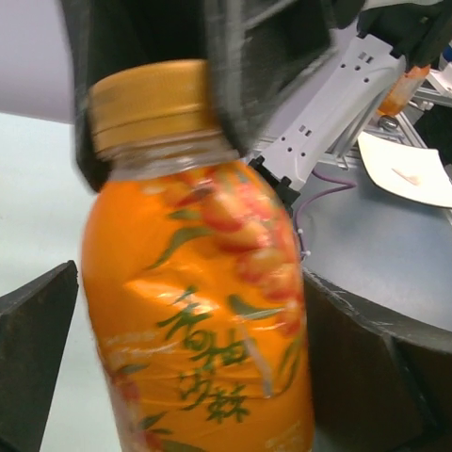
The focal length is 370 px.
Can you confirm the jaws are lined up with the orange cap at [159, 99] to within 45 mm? No
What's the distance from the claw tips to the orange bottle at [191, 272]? Something like 5.8 cm.
